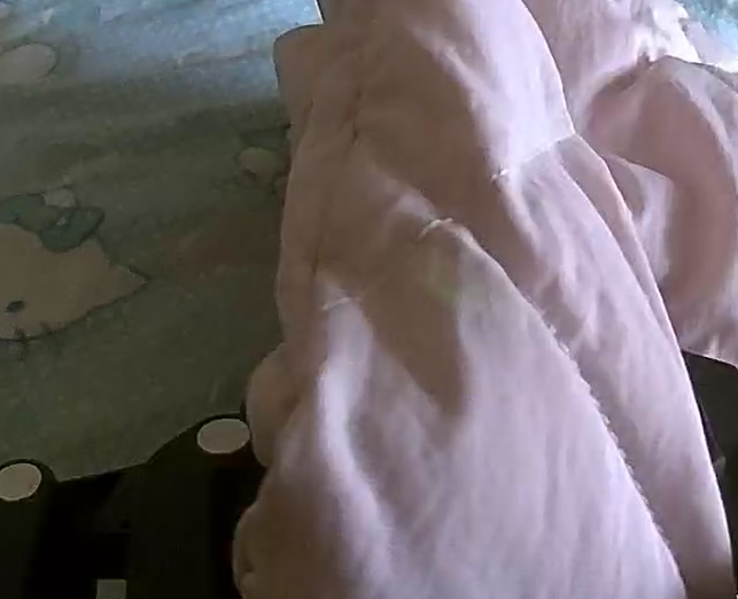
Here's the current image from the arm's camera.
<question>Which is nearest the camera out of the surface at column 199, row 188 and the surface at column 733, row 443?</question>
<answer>surface at column 733, row 443</answer>
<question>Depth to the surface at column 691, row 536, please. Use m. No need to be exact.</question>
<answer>0.07</answer>
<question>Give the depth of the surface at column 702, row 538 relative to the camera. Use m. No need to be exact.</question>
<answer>0.07</answer>
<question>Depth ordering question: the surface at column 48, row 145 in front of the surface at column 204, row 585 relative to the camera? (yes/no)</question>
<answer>No.</answer>
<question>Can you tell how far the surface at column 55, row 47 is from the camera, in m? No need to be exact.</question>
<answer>0.30</answer>
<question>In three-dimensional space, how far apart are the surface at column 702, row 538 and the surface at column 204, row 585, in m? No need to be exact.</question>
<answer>0.05</answer>
